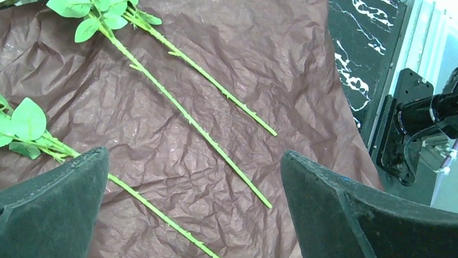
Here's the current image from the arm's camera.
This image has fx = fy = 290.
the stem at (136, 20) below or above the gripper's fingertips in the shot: Above.
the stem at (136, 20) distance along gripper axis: 259 mm.
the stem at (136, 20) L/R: Left.
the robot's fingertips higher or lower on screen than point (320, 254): Higher.
